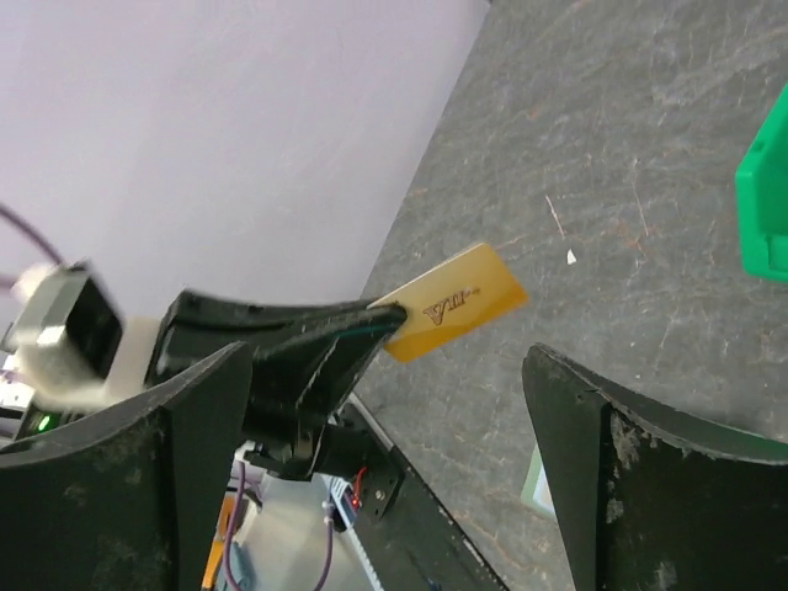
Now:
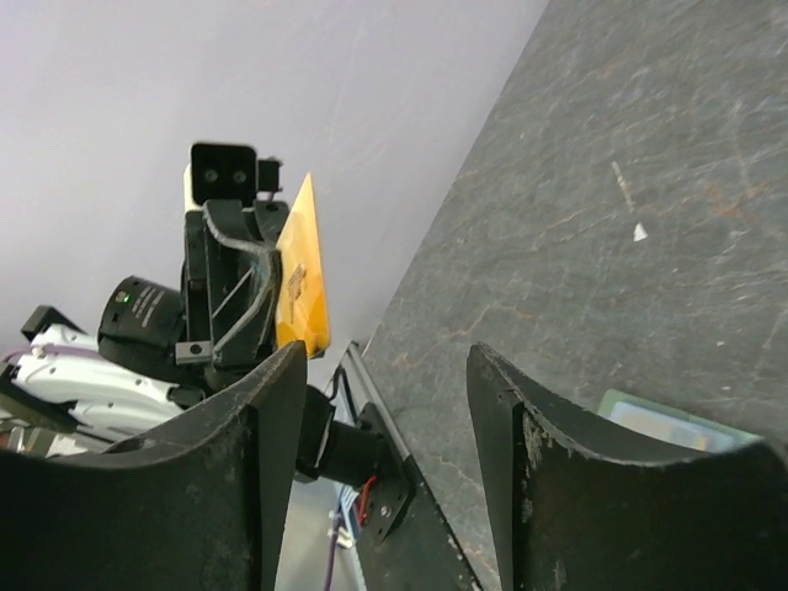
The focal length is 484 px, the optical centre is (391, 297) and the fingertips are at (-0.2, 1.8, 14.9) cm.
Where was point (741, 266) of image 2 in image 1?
[643, 287]
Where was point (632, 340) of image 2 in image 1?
[571, 342]
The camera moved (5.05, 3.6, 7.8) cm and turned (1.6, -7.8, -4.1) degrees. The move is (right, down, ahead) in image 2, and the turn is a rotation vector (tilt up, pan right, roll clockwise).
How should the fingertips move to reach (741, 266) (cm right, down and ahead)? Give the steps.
Match in image 1: (643, 287)
Lens distortion: small
With the camera's turn undone = (643, 287) rotated by (-1.6, 7.8, 4.1) degrees = (733, 322)
Shift in y = 322 - 266 = 56 px
Pixels from centre = 322 - 297 = 25 px
Depth = (focal length × move down - pixels from centre × move ahead) / shift = (484 × 3.6 - 25 × 7.8) / 56 = (1742.4 - 195) / 56 = 1547.4 / 56 = 27.6 cm
Right of the camera ≈ 20.3 cm
Down from the camera ≈ -1.8 cm
From the fingertips = (right, down, depth) - fingertips = (20.3, -1.8, 27.6) - (-0.2, 1.8, 14.9) = (20.5, -3.6, 12.7) cm
Between the fingers? no
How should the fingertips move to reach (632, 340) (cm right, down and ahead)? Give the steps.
Match in image 1: (571, 342)
Lens distortion: small
With the camera's turn undone = (571, 342) rotated by (-1.6, 7.8, 4.1) degrees = (647, 375)
Shift in y = 375 - 340 = 35 px
Pixels from centre = 375 - 297 = 78 px
Depth = (focal length × move down - pixels from centre × move ahead) / shift = (484 × 3.6 - 78 × 7.8) / 35 = (1742.4 - 608.4) / 35 = 1134 / 35 = 32.4 cm
Right of the camera = (x - centre x) × depth / focal length = (632 - 391) × 32.4 / 484 = 16.1 cm
Down from the camera = (y - centre y) × depth / focal length = (340 - 297) × 32.4 / 484 = 2.9 cm
From the fingertips = (right, down, depth) - fingertips = (16.1, 2.9, 32.4) - (-0.2, 1.8, 14.9) = (16.3, 1.1, 17.5) cm
Between the fingers? no
